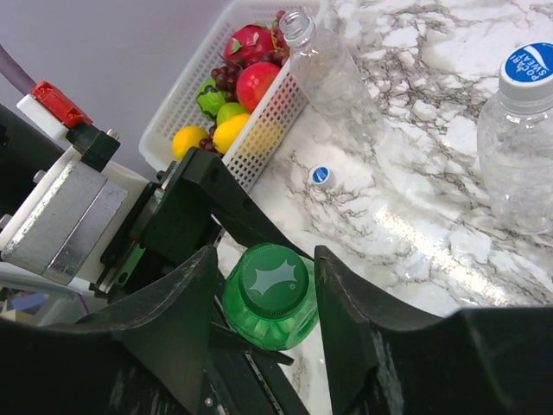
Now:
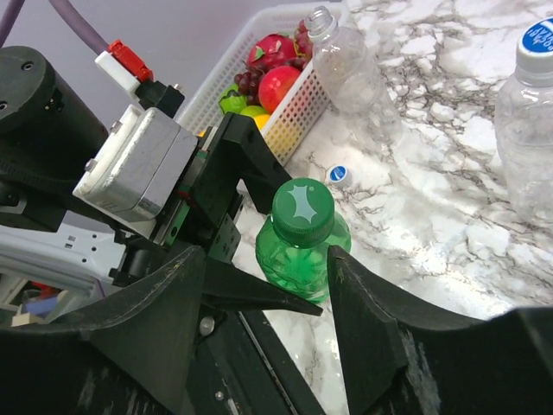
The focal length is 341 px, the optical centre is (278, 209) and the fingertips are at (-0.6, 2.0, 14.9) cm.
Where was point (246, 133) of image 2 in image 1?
[209, 171]
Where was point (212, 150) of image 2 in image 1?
[170, 189]
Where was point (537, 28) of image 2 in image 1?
[520, 54]
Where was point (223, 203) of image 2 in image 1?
[189, 240]
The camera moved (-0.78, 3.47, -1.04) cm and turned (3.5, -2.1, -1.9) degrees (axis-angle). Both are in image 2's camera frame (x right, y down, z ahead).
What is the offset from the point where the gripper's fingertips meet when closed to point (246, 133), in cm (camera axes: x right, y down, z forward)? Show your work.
In image 1: (209, 171)
Lens distortion: small
Corrected for the turn = (209, 171) rotated by (-3.5, 2.1, 1.9) degrees = (223, 190)
Parallax in y = 190 − 133 = 57 px
Pixels from centre = 190 − 209 = -19 px
Depth = (focal length × move down − pixels from centre × move ahead) / parallax = (341 × 3.47 − (-19) × (-1.04)) / 57 = (1183.27 − 19.76) / 57 = 1163.51 / 57 = 20.4 cm
Right of the camera = (x − centre x) × depth / focal length = (246 − 278) × 20.4 / 341 = -1.9 cm
Down from the camera = (y − centre y) × depth / focal length = (133 − 209) × 20.4 / 341 = -4.5 cm
Offset = (right, down, depth) − fingertips = (-1.9, -4.5, 20.4) − (-0.6, 2.0, 14.9) = (-1.3, -6.5, 5.5) cm
Between the fingers? no
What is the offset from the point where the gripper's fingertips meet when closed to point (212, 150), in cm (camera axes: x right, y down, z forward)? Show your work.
In image 1: (170, 189)
Lens distortion: small
Corrected for the turn = (170, 189) rotated by (-3.5, 2.1, 1.9) degrees = (184, 207)
Parallax in y = 207 − 150 = 57 px
Pixels from centre = 207 − 209 = -2 px
Depth = (focal length × move down − pixels from centre × move ahead) / parallax = (341 × 3.47 − (-2) × (-1.04)) / 57 = (1183.27 − 2.08) / 57 = 1181.19 / 57 = 20.7 cm
Right of the camera = (x − centre x) × depth / focal length = (212 − 278) × 20.7 / 341 = -4.0 cm
Down from the camera = (y − centre y) × depth / focal length = (150 − 209) × 20.7 / 341 = -3.6 cm
Offset = (right, down, depth) − fingertips = (-4.0, -3.6, 20.7) − (-0.6, 2.0, 14.9) = (-3.4, -5.6, 5.8) cm
Between the fingers? no
